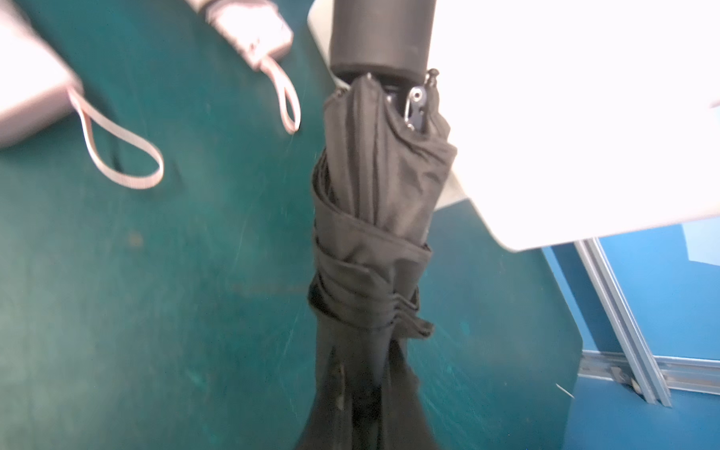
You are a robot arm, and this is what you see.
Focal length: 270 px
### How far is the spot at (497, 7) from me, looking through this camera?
16.4 centimetres

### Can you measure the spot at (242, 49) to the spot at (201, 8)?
4.5 centimetres

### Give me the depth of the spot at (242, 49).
23.6 centimetres

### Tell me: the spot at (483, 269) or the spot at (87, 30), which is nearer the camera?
the spot at (87, 30)

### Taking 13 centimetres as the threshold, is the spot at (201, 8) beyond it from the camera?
yes

